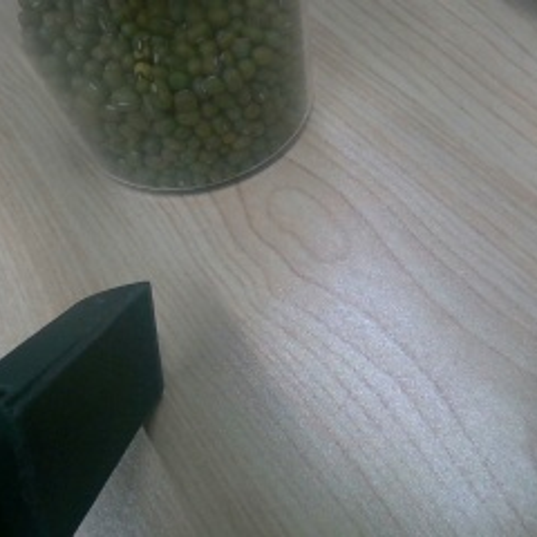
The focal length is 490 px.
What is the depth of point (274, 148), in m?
0.097
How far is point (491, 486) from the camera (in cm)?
7.2
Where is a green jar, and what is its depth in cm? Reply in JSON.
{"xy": [175, 72], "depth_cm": 7.6}
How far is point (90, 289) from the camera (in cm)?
8.8
